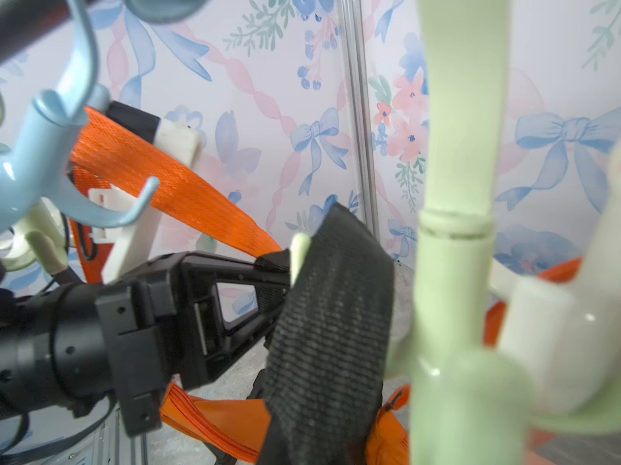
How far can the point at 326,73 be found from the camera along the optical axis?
598mm

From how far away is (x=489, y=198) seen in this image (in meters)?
0.053

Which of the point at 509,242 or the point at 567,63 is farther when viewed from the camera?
the point at 509,242

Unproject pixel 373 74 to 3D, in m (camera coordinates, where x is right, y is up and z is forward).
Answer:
(0.140, 0.333, 0.606)

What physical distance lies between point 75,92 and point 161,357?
10.1cm

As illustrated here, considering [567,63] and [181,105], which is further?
[181,105]

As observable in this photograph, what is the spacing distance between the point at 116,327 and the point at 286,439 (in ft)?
0.298

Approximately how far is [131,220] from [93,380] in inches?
3.01

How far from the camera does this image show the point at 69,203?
0.387 ft

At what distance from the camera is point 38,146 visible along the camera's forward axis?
9.7 cm

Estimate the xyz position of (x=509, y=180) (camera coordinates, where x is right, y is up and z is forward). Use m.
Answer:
(0.349, 0.084, 0.471)

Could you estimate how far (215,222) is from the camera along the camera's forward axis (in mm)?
149

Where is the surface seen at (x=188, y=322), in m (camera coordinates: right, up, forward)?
(-0.063, -0.043, 0.137)

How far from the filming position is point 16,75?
0.350 metres

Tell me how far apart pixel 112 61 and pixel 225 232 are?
1.373 ft

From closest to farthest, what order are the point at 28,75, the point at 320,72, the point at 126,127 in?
the point at 126,127 < the point at 28,75 < the point at 320,72

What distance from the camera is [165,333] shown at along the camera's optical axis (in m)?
0.124

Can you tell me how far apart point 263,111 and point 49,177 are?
1.599 feet

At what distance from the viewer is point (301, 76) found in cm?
56.8

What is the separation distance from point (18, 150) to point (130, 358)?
86 mm

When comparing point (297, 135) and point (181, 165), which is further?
point (297, 135)

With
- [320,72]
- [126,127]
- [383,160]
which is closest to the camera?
[126,127]

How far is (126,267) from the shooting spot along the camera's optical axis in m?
0.137
